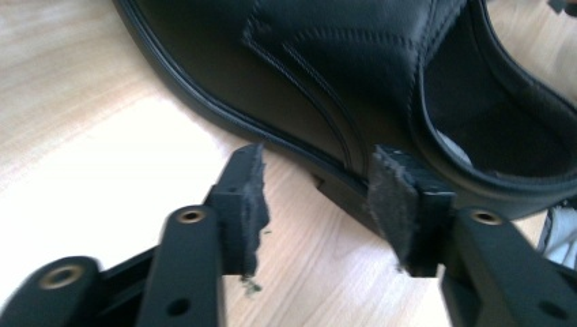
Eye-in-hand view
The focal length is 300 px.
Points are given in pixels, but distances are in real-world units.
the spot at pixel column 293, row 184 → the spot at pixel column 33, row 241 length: 4.9 inches
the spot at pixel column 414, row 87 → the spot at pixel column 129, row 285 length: 4.1 inches
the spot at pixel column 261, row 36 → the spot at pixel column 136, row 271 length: 4.0 inches
